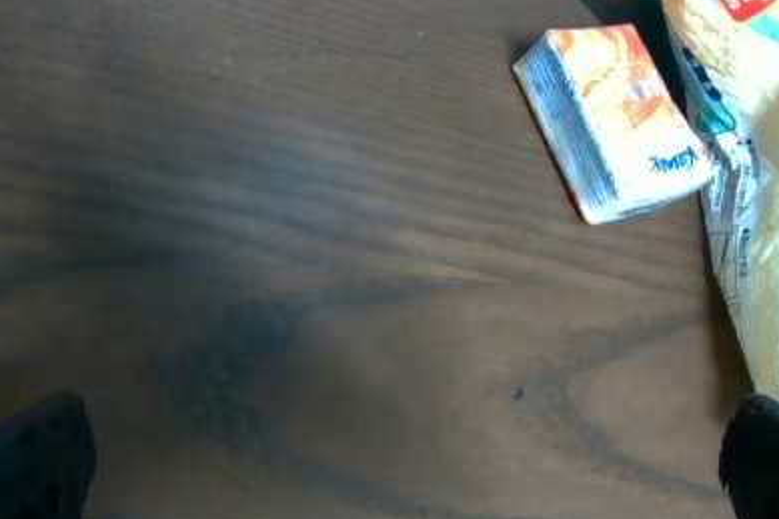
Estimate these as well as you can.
To center the gripper on the packet seen at 631,157, go left or right? Reply in plain English.
To line up with the packet seen at 631,157, the gripper must shift right.
Ignoring left-right and up-down, how far ahead of the fingers along the gripper's axis is the packet seen at 631,157? [cm] Reply in plain English.
In the pointing direction, the distance still to close between the jaws and the packet seen at 631,157 is 14.7 cm.
